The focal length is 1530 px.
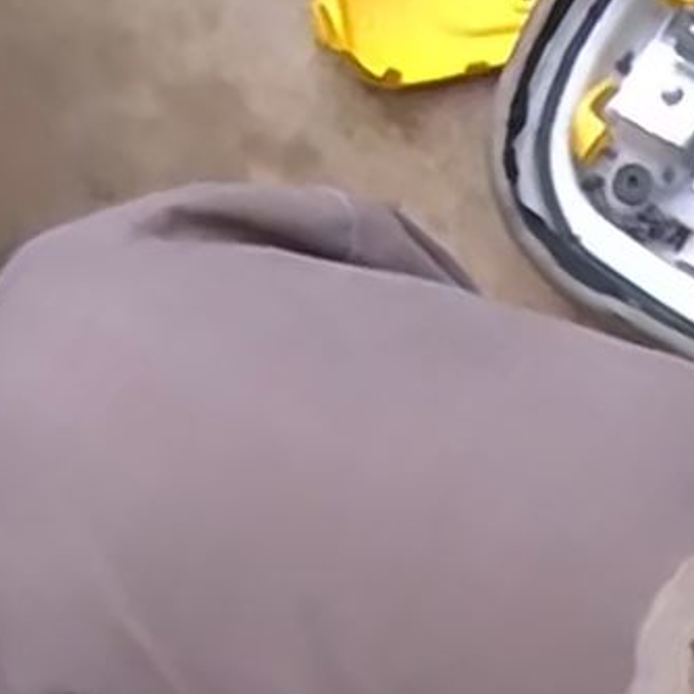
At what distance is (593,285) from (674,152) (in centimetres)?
7.6

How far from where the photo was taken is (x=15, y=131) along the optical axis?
0.808 metres

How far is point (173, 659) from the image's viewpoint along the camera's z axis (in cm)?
30.6

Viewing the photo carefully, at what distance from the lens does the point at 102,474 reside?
304mm

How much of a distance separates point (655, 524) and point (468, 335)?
5.3 cm

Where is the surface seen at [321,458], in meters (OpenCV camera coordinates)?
(-0.005, 0.021, 0.305)

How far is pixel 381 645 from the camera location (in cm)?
30.6

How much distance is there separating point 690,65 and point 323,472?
445 millimetres

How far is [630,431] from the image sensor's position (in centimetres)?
30.9

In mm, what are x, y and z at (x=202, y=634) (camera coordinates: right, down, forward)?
(-27, 54, 304)

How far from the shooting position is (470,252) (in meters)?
0.761

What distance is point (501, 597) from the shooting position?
0.305m

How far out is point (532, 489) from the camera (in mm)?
304

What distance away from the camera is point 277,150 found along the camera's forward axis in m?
0.789

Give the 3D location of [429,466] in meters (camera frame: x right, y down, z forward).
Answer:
(0.016, 0.023, 0.305)
